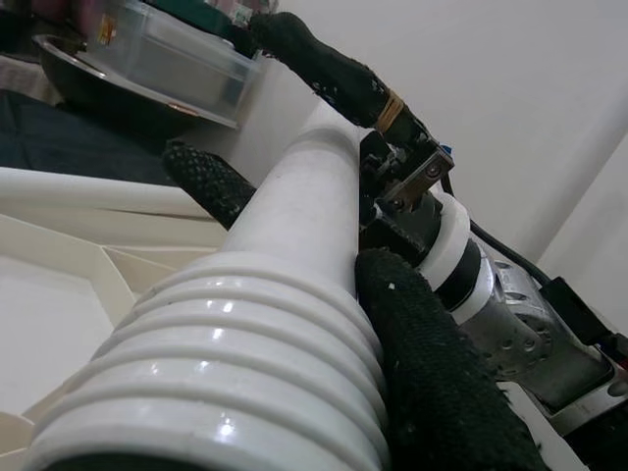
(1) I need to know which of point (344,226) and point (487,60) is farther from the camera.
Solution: Point (487,60).
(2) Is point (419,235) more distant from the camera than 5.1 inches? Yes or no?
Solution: Yes.
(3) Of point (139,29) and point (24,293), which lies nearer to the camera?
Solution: Point (24,293).
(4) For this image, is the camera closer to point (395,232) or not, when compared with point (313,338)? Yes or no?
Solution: No.
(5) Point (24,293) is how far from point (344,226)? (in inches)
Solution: About 10.4 inches.
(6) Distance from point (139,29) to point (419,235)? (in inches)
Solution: About 29.9 inches.
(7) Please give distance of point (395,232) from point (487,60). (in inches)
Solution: About 20.8 inches.
